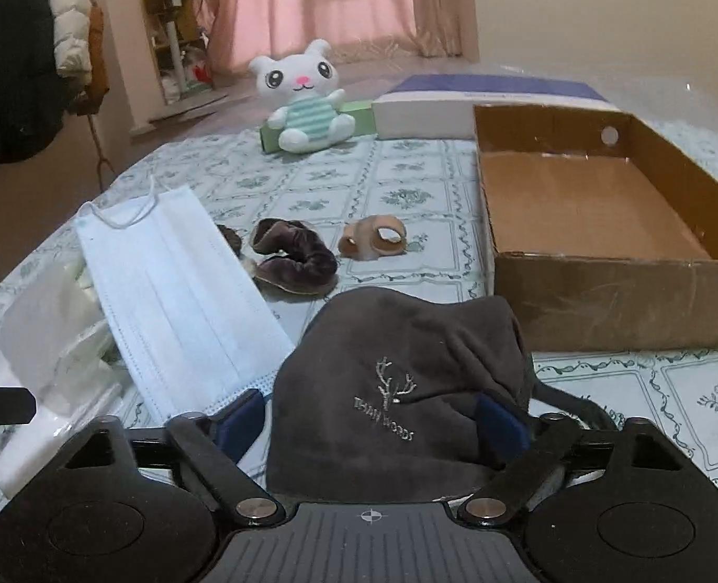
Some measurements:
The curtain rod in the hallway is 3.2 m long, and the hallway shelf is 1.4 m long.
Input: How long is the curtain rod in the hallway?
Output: The curtain rod in the hallway is 3.2 m long.
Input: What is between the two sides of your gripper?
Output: A dark grey fabric item with an embroidered antler-like design is between them, though I can't tell whether I'm gripping it.
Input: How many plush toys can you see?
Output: There is one plush toy in view.
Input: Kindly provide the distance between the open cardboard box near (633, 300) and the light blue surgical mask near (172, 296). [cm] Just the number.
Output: 25.6
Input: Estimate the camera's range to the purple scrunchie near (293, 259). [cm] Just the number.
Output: 27.4
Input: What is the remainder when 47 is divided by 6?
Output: The remainder is 5.
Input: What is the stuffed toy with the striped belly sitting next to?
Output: It is next to a green box on the patterned cloth.
